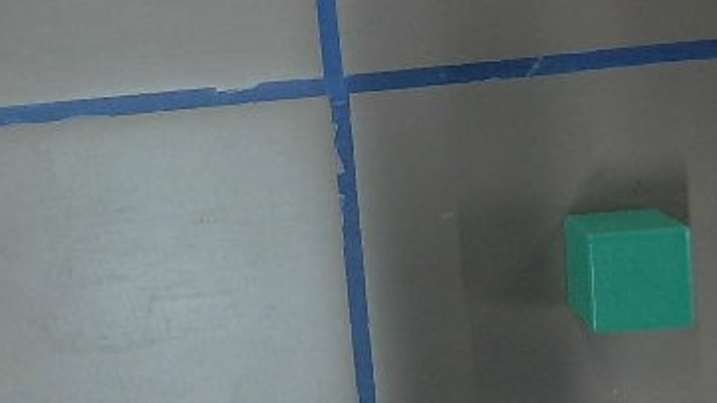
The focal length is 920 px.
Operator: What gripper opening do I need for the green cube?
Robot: 0.060 metres.
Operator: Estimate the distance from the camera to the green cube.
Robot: 0.438 metres.
